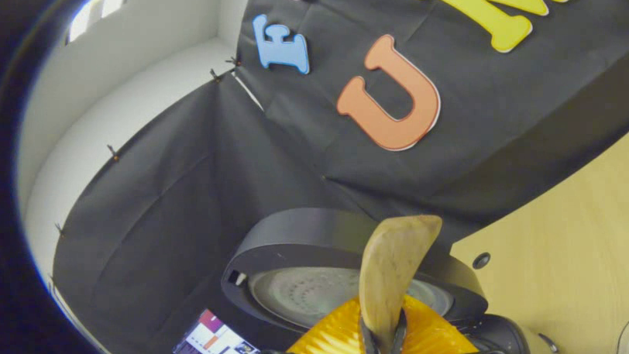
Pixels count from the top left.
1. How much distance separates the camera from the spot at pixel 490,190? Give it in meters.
0.621 meters
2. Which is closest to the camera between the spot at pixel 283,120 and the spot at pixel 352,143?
The spot at pixel 352,143
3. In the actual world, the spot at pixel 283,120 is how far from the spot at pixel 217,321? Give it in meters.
1.092 meters
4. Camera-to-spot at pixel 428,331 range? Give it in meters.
0.082 meters
